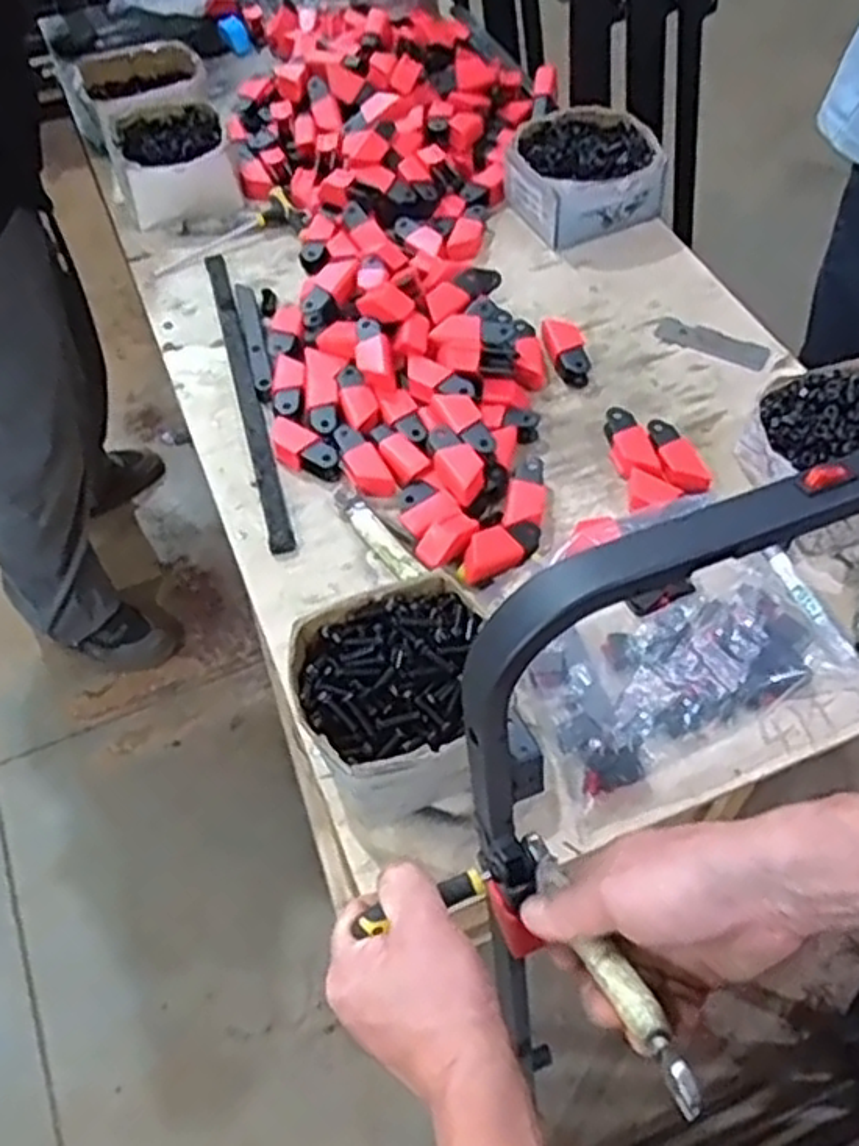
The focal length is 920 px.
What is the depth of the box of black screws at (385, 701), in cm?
68.8
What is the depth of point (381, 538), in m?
0.825
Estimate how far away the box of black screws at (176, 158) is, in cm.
113.4
